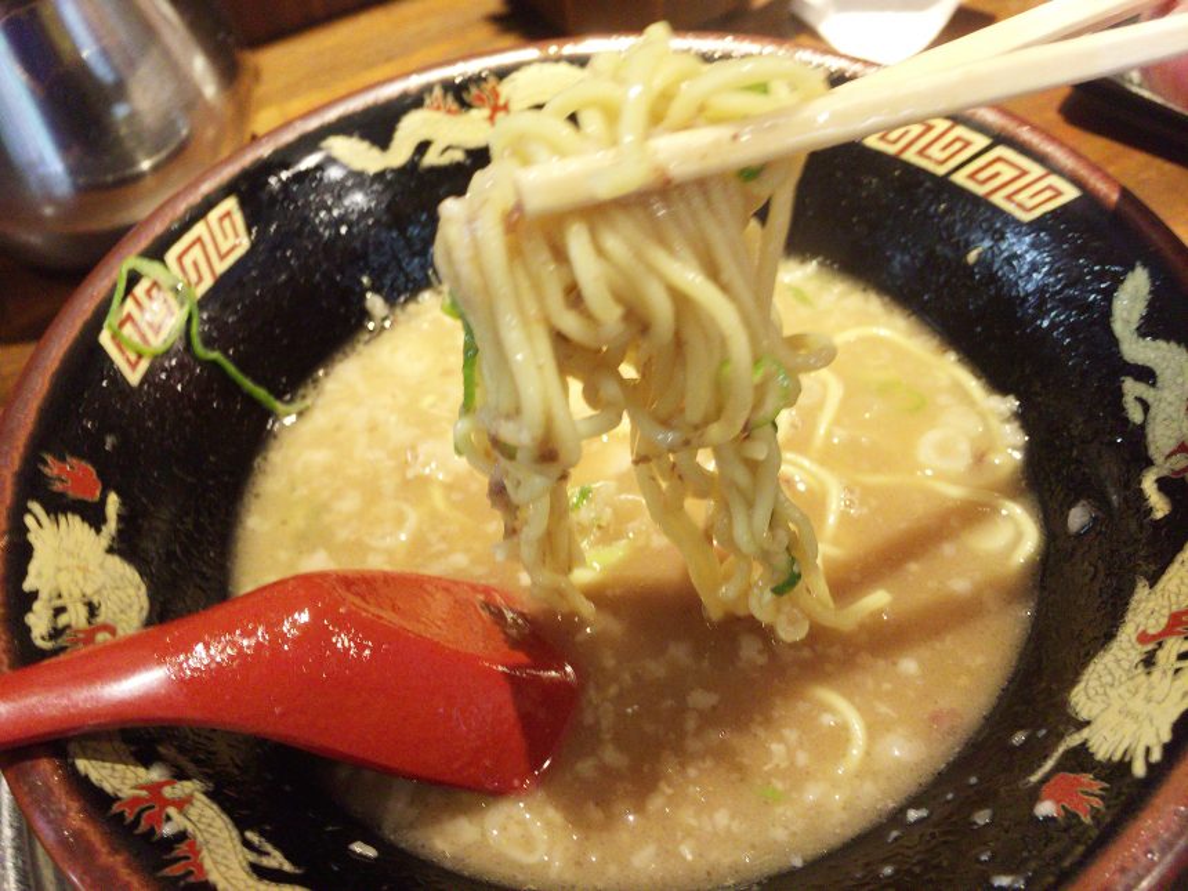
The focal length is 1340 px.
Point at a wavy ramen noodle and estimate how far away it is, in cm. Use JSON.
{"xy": [643, 336], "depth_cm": 19.1}
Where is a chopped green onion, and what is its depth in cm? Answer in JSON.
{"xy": [181, 325], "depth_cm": 25.3}
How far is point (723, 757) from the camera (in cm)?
22.4
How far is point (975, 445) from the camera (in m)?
0.26
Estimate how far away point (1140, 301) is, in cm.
22.2
